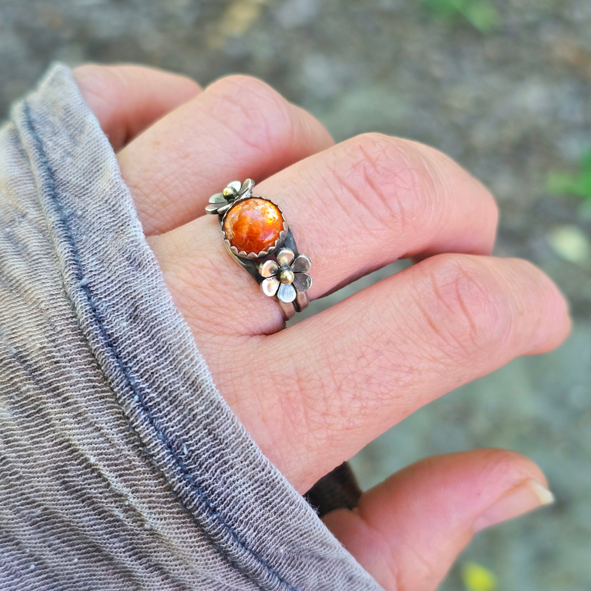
[request] Give the true size of the ring located at (x=263, y=244) along its longest axis. Give it in cm. Return JSON.
[reply] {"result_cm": 2.0}
[request] Distance of the scalloped bezel setting from the lens, in cm? Return JSON.
[reply] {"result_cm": 11.5}
[request] How far from the camera would you say the ring located at (x=263, y=244) is, in cm? Return JSON.
[reply] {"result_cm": 11.5}
[request] Checking: how far is the orange gemstone from my camera right now, in cm? Return JSON.
[reply] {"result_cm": 11.4}
